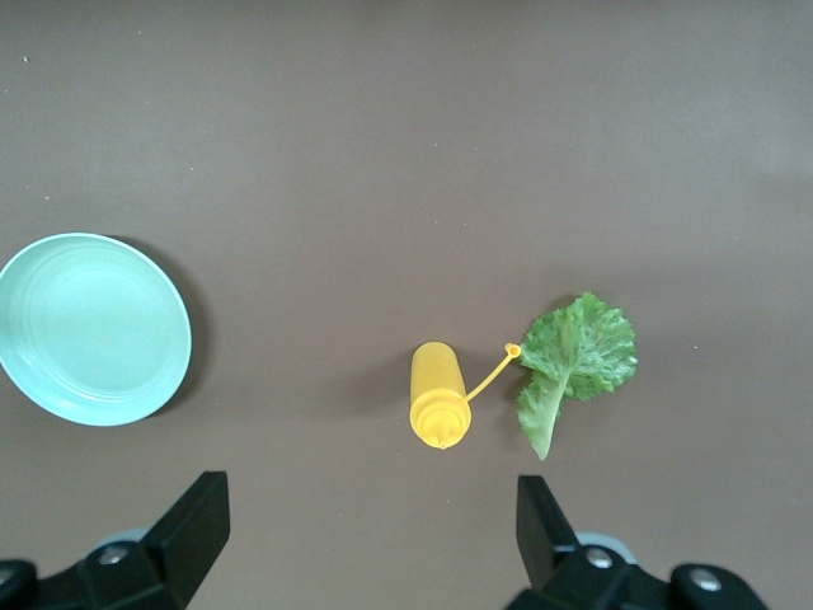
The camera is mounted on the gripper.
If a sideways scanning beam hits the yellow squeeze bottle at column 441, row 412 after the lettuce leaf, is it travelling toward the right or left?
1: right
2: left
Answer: 2
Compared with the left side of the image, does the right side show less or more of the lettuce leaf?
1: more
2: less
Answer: 1
